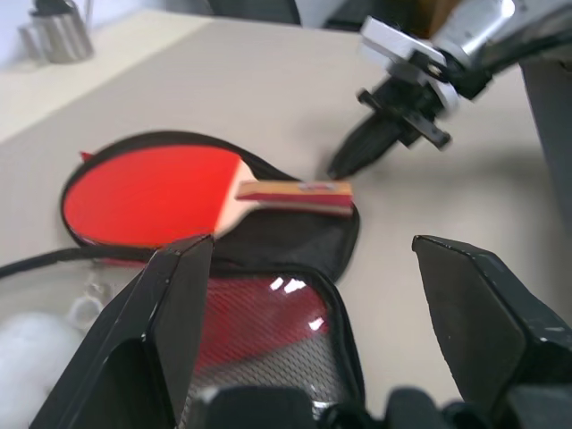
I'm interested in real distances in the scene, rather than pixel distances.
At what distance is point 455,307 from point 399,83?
9.97 inches

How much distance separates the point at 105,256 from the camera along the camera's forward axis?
25.7cm

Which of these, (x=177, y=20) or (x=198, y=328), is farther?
(x=177, y=20)

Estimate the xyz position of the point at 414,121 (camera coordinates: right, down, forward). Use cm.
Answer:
(10.5, -7.8, 28.9)

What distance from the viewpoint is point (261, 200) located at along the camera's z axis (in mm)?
302

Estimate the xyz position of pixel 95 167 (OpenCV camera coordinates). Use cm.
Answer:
(-18.7, -4.8, 33.9)

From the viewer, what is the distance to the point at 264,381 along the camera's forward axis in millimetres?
199

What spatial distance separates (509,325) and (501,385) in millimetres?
12

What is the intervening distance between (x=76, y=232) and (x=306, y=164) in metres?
0.216

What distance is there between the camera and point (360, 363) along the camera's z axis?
7.99 inches

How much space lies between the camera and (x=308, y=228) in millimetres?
289

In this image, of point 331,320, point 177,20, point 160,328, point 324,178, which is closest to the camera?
point 160,328

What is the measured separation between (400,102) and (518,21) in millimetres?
106

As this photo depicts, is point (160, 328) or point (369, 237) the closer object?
point (160, 328)

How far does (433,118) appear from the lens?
11.70 inches

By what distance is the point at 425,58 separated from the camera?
0.270 metres

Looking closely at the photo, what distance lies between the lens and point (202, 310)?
89mm

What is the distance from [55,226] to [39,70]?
0.426 metres

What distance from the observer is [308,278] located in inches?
9.36

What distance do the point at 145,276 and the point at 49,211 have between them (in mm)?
289

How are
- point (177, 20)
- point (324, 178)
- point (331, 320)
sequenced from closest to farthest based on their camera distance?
point (331, 320) → point (324, 178) → point (177, 20)

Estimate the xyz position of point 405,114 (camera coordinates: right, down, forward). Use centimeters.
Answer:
(9.8, -8.4, 28.9)

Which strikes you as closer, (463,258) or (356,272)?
(463,258)
